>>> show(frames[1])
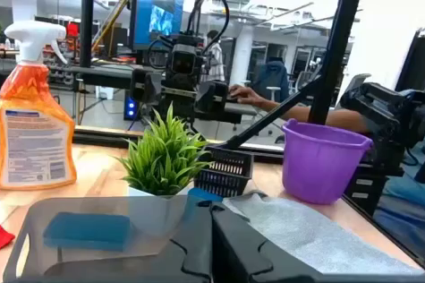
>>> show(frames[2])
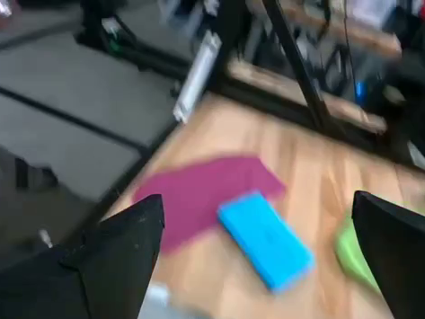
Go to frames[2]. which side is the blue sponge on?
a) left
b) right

b) right

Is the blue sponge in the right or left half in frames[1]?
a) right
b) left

b) left

